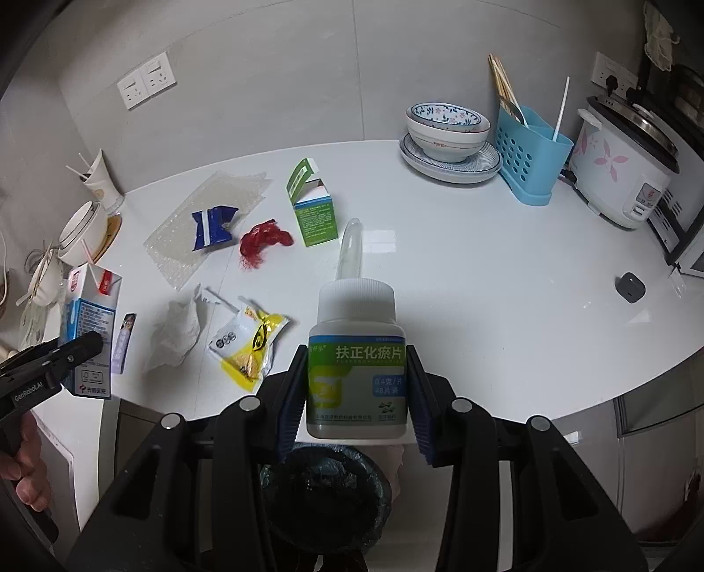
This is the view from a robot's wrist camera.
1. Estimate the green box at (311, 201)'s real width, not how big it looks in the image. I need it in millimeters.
46
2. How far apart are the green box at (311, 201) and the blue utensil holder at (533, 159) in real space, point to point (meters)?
0.346
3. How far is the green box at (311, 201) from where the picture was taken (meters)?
0.306
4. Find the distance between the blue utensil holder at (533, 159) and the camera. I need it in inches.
12.9
